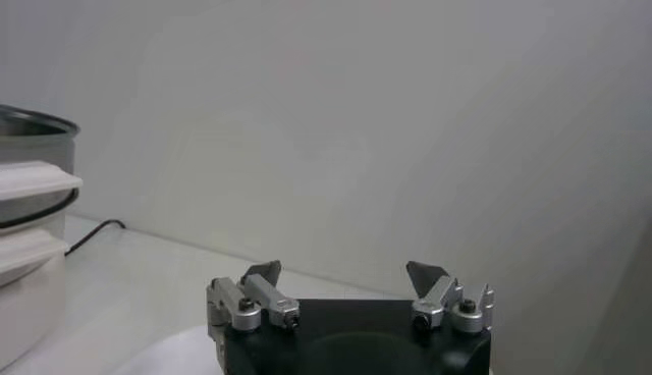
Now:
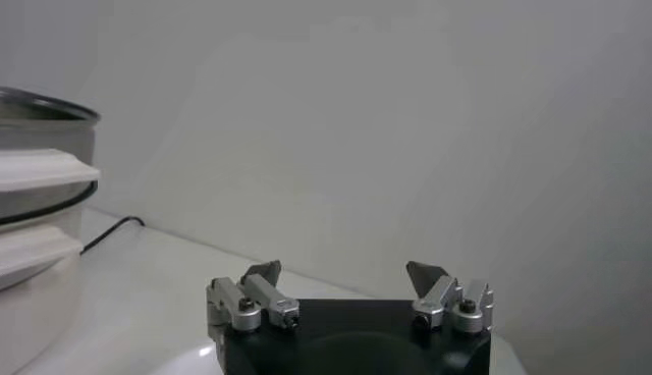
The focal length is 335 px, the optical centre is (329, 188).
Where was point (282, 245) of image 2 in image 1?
[259, 241]
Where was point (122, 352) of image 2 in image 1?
[109, 342]
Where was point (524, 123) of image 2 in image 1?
[473, 122]
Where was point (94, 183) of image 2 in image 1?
[75, 191]
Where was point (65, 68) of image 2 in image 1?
[40, 78]
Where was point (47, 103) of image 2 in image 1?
[28, 116]
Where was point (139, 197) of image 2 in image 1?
[119, 200]
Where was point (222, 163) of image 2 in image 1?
[199, 166]
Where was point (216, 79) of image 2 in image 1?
[190, 87]
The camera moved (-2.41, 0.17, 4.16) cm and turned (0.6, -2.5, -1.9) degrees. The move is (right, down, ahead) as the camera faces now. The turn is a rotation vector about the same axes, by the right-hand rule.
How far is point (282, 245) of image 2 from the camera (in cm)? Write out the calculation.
In image 1: (259, 241)
Lens distortion: small
Without the rotation = (259, 241) rotated by (-0.6, 2.5, 1.9) degrees = (272, 242)
Shift in x = 272 − 282 = -10 px
Pixels from centre = 272 − 329 = -57 px
Depth = (focal length × move right − pixels from centre × move ahead) / shift = (335 × (-2.41) − (-57) × 4.16) / (-10) = (-807.35 − (-237.12)) / (-10) = -570.23 / (-10) = 57.0 cm
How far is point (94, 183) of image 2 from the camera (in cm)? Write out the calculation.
In image 1: (75, 191)
Lens distortion: small
Without the rotation = (75, 191) rotated by (-0.6, 2.5, 1.9) degrees = (97, 186)
Shift in x = 97 − 94 = 3 px, too small to triangulate
Depth by eye ≈ 32.7 cm
